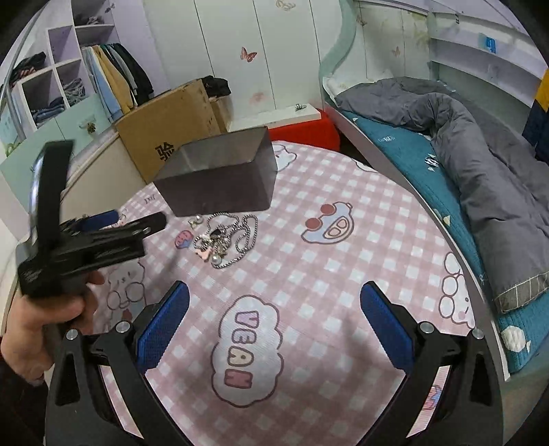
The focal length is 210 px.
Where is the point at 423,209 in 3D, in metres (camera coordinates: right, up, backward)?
(0.175, 0.016, -0.203)

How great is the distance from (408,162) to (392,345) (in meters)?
0.863

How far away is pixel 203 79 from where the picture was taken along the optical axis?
1.026 m

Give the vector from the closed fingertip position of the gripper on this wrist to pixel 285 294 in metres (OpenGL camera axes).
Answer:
(0.009, -0.025, -0.047)

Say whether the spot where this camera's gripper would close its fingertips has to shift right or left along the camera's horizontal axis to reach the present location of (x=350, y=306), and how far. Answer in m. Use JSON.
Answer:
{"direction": "right", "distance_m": 0.062}

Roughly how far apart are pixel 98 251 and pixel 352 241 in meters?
0.226

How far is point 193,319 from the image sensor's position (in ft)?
0.574

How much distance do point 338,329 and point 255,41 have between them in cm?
167.8

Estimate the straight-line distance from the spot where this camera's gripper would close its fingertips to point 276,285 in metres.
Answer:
0.058

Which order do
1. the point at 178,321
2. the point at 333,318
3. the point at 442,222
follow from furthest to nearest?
the point at 442,222
the point at 333,318
the point at 178,321

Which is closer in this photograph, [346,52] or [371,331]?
[371,331]

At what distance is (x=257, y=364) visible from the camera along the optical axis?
0.138m

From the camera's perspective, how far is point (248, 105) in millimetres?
1459

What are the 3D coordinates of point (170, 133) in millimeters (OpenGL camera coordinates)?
(-497, 433, -868)

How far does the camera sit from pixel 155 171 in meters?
1.003

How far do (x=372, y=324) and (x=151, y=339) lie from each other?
10.3 centimetres

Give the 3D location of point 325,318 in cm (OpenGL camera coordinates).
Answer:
(4.1, -7.6, -15.4)

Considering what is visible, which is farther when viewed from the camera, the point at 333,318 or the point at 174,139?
the point at 174,139

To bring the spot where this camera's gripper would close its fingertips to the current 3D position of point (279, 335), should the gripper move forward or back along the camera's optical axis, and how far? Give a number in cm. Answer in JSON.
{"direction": "forward", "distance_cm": 2.3}

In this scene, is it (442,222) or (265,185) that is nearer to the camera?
(265,185)

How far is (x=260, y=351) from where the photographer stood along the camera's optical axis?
14.6 cm

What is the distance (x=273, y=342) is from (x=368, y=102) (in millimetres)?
1331

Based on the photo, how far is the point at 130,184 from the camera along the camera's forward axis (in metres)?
0.921

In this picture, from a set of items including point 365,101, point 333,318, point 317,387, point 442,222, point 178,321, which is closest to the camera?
point 178,321

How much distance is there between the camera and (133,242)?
0.461 ft

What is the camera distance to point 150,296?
0.200m

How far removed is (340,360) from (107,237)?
0.653 feet
